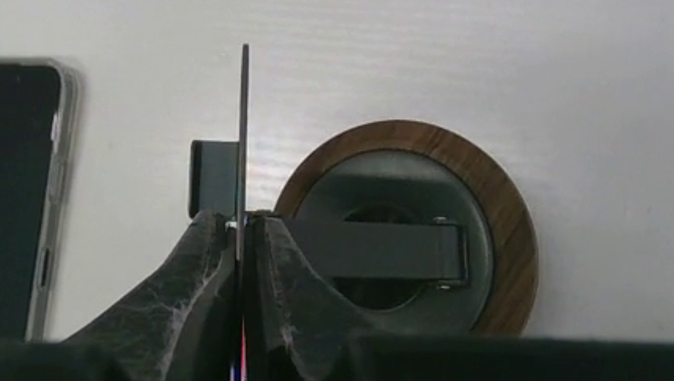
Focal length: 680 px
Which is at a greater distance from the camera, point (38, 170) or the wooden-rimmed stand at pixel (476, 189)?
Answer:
point (38, 170)
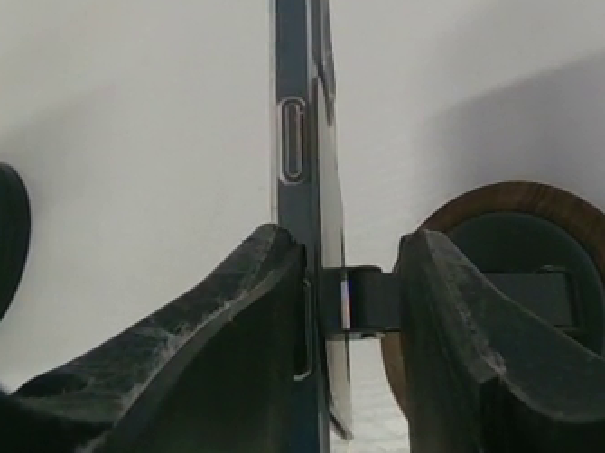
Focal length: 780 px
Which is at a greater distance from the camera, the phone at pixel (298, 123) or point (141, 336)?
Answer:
the phone at pixel (298, 123)
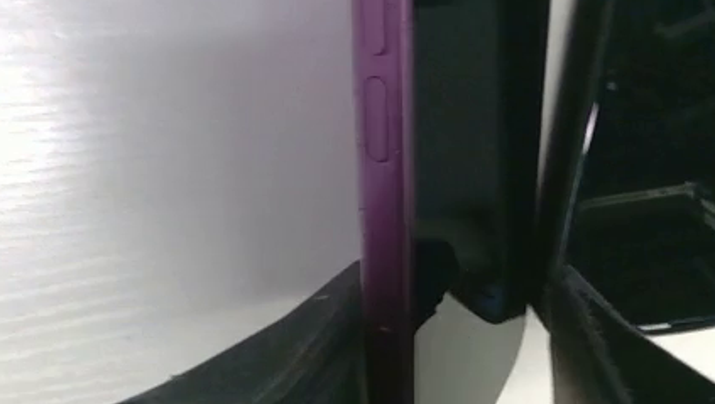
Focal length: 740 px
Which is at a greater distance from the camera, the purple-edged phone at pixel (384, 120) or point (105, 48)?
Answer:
point (105, 48)
